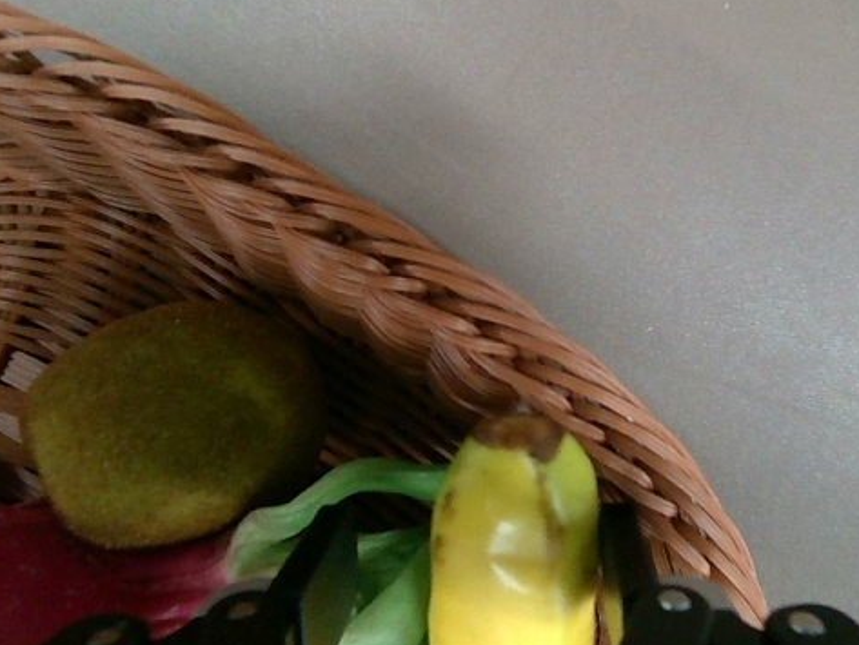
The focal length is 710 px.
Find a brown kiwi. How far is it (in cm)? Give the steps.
Location: (166, 424)
Edge pixels: (136, 315), (220, 530)
Span in pixels = sqrt((220 - 136)^2 + (530 - 315)^2) = 231 px
Actual span ≈ 5.7 cm
Depth = focal length * actual span / span in pixels = 710 * 5.7 / 231 = 17.5 cm
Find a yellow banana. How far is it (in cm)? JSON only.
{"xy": [513, 569], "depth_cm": 13.5}
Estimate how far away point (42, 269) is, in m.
0.203
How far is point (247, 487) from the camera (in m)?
0.166
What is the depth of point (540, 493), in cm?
13.3
